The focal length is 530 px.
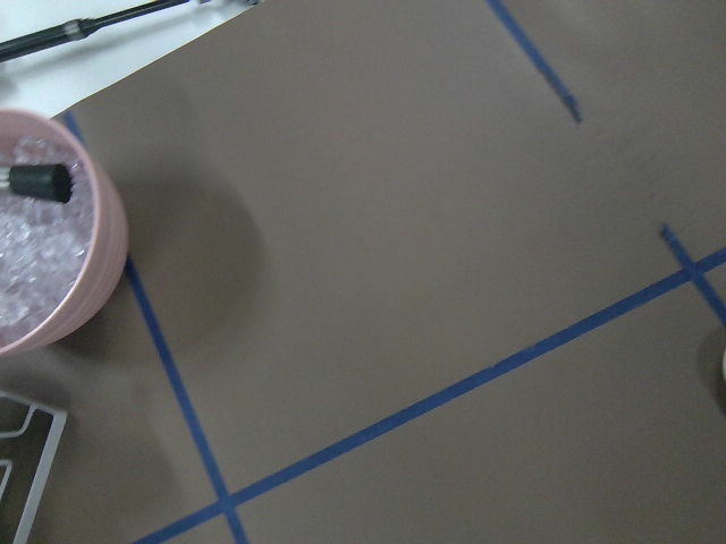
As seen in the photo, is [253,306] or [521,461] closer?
[521,461]

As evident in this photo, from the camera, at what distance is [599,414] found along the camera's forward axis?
38.3 centimetres

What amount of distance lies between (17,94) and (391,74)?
373mm

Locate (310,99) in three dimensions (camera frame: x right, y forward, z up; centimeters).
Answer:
(-4.7, 46.9, 15.6)

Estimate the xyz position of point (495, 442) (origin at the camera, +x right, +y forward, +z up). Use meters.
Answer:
(0.097, 0.390, -0.124)

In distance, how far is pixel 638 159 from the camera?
0.41 metres

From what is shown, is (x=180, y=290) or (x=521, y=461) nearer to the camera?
(x=521, y=461)

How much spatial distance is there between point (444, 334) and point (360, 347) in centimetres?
6.7

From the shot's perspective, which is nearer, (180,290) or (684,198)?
(684,198)

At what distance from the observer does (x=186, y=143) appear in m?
0.48

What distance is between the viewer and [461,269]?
419 mm

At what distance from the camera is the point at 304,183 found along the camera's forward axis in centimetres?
45.3

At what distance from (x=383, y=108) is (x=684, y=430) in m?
0.34

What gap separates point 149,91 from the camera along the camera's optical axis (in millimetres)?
495

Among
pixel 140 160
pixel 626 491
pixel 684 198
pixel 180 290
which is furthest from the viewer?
pixel 140 160

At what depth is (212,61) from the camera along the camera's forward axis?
49.2cm

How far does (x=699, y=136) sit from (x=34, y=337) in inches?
20.20

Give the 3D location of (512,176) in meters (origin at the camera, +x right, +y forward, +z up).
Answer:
(0.120, 0.428, 0.080)

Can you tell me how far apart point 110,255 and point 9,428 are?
6.94 inches

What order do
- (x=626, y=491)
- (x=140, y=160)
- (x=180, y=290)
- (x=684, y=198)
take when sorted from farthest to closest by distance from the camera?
1. (x=140, y=160)
2. (x=180, y=290)
3. (x=684, y=198)
4. (x=626, y=491)

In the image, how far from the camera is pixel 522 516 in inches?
14.86

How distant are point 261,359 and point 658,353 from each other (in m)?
0.30

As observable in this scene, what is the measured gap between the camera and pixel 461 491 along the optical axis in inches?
15.22
